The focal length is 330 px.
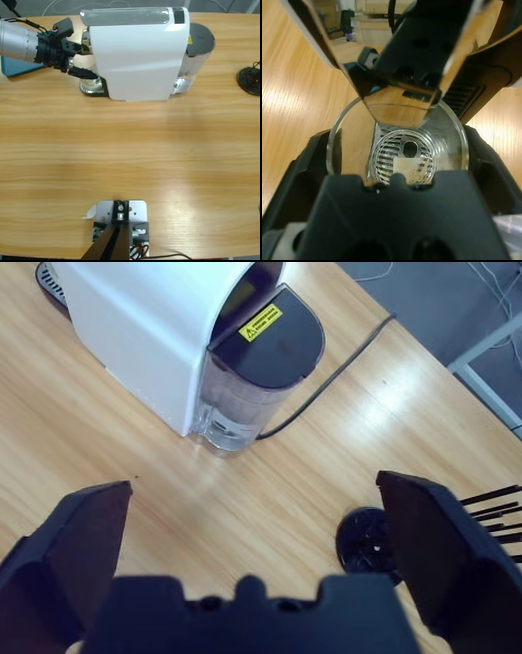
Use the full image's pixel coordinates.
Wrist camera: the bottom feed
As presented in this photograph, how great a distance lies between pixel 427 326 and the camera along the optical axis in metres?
1.876

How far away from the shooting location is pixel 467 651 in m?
0.074

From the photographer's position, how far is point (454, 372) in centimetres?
176.6

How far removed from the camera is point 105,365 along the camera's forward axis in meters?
0.404

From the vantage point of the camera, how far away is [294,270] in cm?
56.5

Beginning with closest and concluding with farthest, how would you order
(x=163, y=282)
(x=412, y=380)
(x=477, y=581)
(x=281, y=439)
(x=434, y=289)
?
(x=477, y=581) < (x=163, y=282) < (x=281, y=439) < (x=412, y=380) < (x=434, y=289)

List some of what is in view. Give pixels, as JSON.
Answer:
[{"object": "cable", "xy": [337, 373]}]

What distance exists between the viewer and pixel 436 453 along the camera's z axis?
0.524 m

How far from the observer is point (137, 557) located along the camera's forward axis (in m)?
0.341

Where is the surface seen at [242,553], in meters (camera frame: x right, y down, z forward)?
(-0.022, 0.114, 0.379)

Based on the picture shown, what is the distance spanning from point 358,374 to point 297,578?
328mm

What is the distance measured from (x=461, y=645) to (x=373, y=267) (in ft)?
7.146

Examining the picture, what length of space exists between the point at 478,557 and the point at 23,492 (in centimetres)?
39.5

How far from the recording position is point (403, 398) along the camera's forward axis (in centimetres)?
54.3

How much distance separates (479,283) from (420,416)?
2217mm

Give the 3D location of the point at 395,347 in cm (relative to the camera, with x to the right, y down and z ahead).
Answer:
(22.2, -18.1, 57.5)

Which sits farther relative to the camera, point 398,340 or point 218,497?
point 398,340

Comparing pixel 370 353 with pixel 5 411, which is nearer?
pixel 5 411
